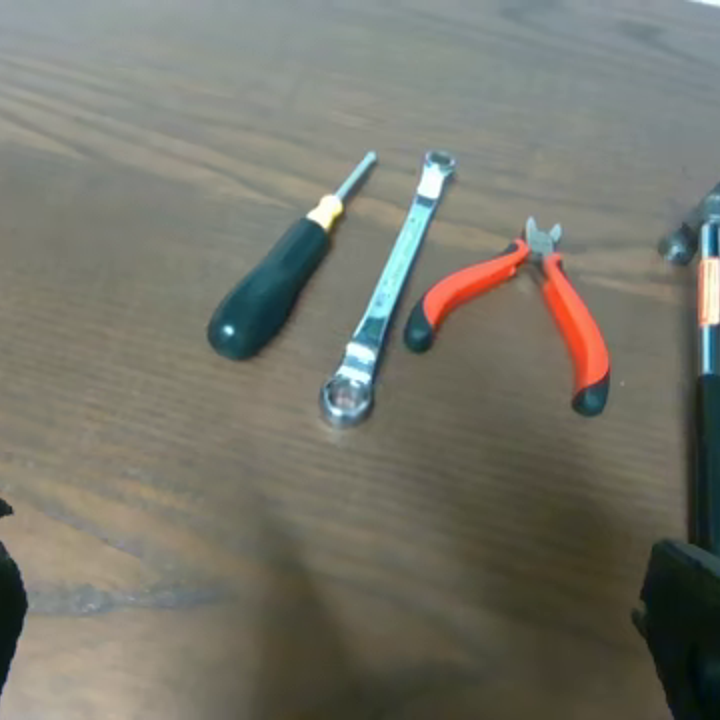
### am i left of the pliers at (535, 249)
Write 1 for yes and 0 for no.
1

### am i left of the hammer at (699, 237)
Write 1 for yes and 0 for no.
1

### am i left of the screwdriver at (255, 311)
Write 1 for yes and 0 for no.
0

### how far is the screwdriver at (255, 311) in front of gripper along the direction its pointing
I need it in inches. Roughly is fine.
6 inches

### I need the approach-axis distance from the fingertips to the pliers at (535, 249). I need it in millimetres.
223 millimetres

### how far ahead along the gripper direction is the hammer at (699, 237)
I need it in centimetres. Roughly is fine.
24 centimetres

